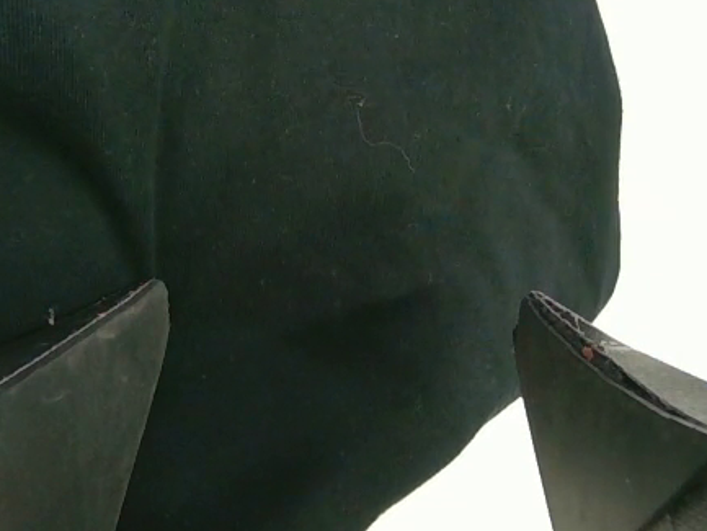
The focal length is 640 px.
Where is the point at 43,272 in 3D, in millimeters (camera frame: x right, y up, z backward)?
(-65, -1, -135)

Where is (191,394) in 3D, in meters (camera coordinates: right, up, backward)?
(-0.042, -0.033, -0.169)

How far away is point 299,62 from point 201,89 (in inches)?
1.33

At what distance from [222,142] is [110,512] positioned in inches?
3.61

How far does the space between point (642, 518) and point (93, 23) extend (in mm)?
133

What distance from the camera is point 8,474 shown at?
0.087 m

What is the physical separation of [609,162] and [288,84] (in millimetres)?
196

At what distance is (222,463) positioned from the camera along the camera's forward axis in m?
0.175

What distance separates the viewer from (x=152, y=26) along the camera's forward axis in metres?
0.146

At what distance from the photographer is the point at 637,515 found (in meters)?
0.083

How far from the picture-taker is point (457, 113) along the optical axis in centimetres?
23.0

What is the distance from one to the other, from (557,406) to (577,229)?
195 mm

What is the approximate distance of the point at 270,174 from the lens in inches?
7.05

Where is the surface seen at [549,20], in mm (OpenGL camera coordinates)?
(85, 106, -270)

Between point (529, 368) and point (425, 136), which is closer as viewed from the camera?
point (529, 368)

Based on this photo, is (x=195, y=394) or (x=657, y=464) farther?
(x=195, y=394)

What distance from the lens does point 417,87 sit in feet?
0.705

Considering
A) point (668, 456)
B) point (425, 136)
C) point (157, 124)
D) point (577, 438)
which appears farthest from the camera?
point (425, 136)

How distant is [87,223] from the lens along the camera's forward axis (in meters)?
0.141

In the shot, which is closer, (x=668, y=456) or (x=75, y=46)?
(x=668, y=456)

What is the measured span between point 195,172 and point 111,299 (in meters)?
0.046

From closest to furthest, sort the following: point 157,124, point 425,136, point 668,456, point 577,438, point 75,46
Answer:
1. point 668,456
2. point 577,438
3. point 75,46
4. point 157,124
5. point 425,136

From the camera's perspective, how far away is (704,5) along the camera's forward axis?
0.409 meters
